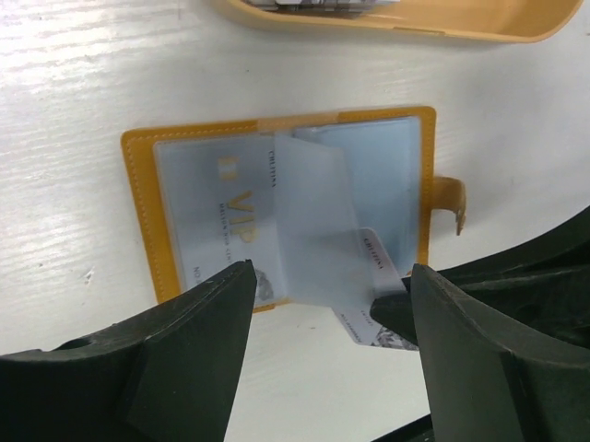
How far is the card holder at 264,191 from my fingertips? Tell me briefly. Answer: The card holder at 264,191 lies roughly 7.5 centimeters from the fingertips.
